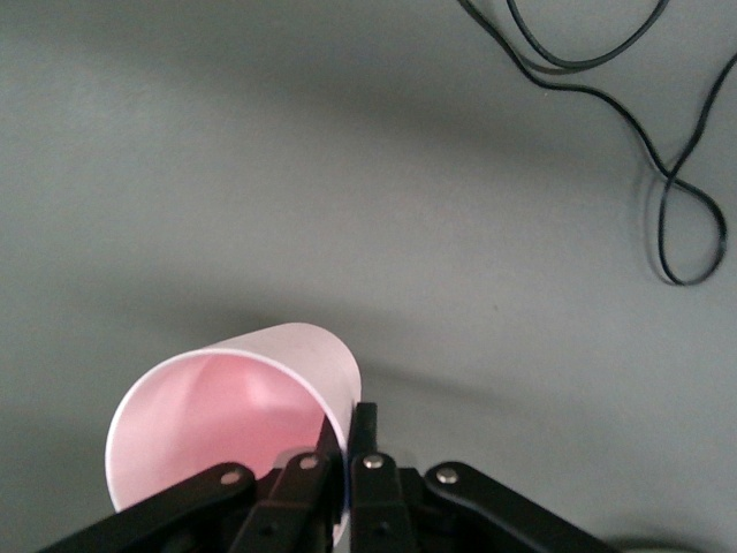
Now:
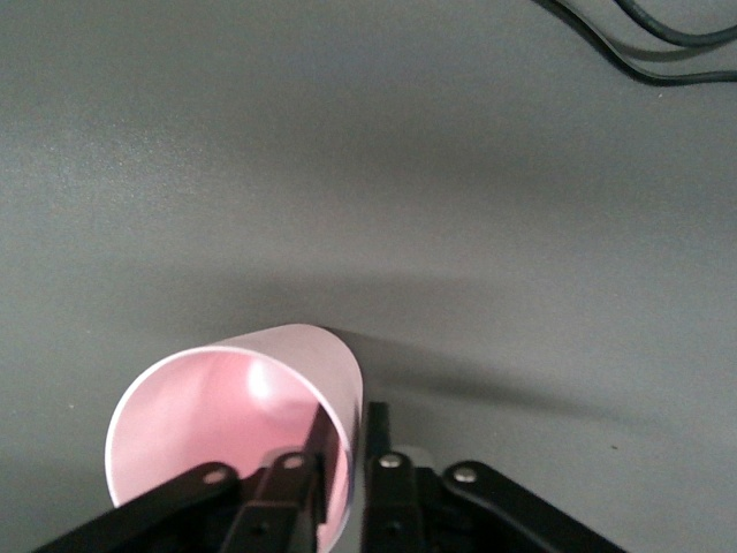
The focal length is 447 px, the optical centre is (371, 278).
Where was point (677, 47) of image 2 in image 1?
[557, 67]
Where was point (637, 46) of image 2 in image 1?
[535, 62]
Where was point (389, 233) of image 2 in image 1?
[372, 156]
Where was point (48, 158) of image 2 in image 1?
[143, 74]
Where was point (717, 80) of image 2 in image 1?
[577, 90]
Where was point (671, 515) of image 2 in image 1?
[524, 353]
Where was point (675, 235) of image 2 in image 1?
[545, 179]
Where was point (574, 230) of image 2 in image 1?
[486, 169]
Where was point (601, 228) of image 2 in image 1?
[502, 169]
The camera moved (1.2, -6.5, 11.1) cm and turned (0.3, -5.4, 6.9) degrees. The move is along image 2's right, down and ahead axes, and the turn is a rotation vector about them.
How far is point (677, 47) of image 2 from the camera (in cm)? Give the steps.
Same point in image 1: (557, 67)
Lens distortion: small
Without the rotation = (557, 67) rotated by (-0.3, 5.4, -6.9) degrees = (580, 37)
Shift in x = 580 - 677 = -97 px
Pixels from centre = 580 - 371 = 209 px
Depth = (focal length * move right - pixels from centre * move ahead) / shift = (447 * 1.2 - 209 * 11.1) / (-97) = (536.4 - 2319.9) / (-97) = -1783.5 / (-97) = 18.4 cm
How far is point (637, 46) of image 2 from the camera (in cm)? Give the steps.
Same point in image 1: (535, 62)
Lens distortion: small
Without the rotation = (535, 62) rotated by (-0.3, 5.4, -6.9) degrees = (556, 36)
Shift in x = 556 - 637 = -81 px
Pixels from centre = 556 - 371 = 185 px
Depth = (focal length * move right - pixels from centre * move ahead) / shift = (447 * 1.2 - 185 * 11.1) / (-81) = (536.4 - 2053.5) / (-81) = -1517.1 / (-81) = 18.7 cm
